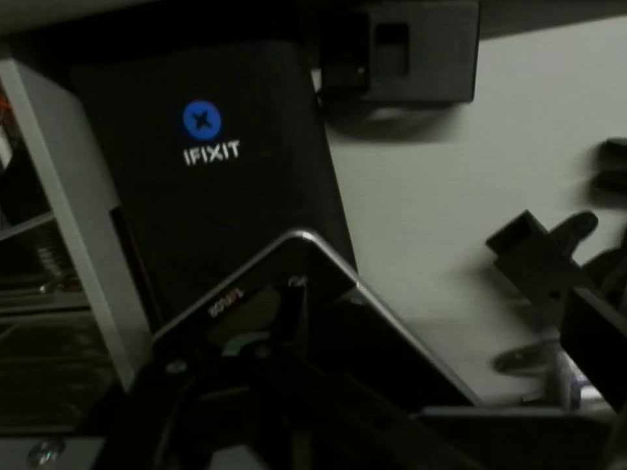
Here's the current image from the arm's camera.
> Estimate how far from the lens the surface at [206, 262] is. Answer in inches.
I'd estimate 12.2in.
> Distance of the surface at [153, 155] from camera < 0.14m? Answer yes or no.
No
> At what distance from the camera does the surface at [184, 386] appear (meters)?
Close to 0.102m.
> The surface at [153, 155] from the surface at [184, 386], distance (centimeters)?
Somewhere around 21.3cm.
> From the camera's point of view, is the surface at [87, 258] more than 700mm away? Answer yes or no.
No
